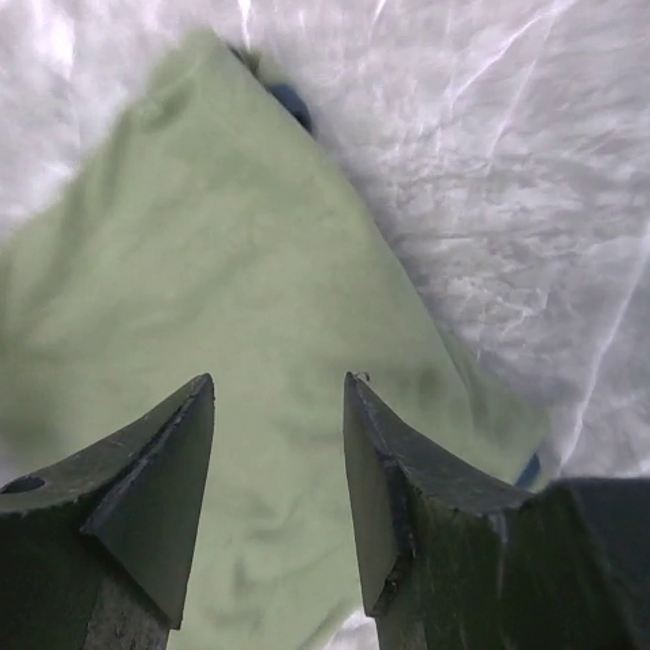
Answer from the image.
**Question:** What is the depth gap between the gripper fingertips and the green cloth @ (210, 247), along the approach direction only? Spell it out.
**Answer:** Nine centimetres.

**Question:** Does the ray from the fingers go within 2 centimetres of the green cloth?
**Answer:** No.

